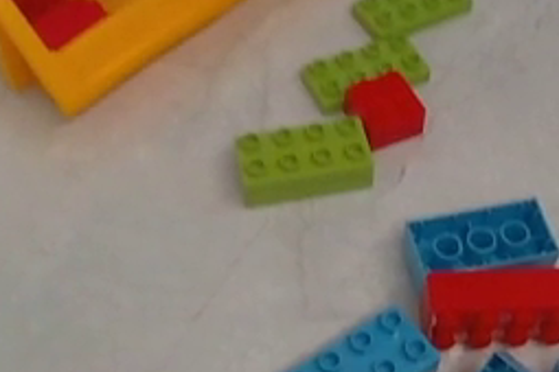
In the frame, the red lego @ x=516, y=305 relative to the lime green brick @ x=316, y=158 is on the right.
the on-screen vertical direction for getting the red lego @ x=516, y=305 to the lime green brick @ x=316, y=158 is up
